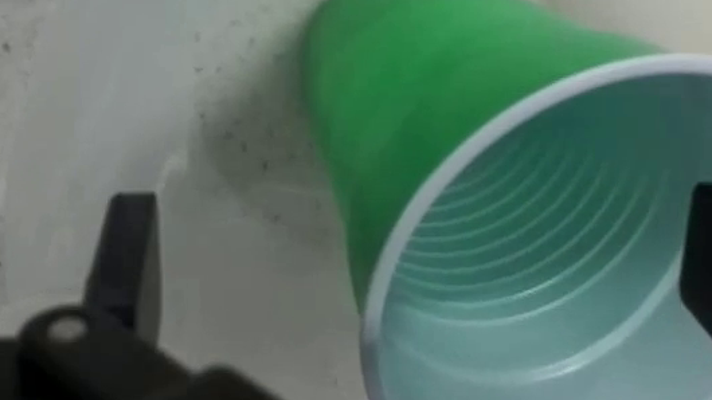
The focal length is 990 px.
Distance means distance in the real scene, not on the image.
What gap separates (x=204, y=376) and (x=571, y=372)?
0.128 m

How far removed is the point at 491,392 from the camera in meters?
0.205

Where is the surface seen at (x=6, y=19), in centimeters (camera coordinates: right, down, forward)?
(-9.0, -4.7, 24.3)

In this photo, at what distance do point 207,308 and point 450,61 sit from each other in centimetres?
13.0

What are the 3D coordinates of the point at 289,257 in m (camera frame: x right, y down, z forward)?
(-0.020, 0.017, 0.292)

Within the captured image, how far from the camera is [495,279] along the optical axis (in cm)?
22.8

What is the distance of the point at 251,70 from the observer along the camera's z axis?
26.7 cm

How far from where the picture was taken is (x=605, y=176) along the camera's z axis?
0.224 meters

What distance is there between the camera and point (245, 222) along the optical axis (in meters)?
0.284

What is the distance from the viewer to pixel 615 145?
22.0 centimetres

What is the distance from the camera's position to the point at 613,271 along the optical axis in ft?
0.721

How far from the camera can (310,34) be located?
0.259 metres

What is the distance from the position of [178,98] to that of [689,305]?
0.145 metres

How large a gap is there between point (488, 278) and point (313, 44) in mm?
74

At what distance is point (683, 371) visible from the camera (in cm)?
20.9

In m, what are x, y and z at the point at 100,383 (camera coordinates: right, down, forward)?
(-0.028, 0.020, 0.105)
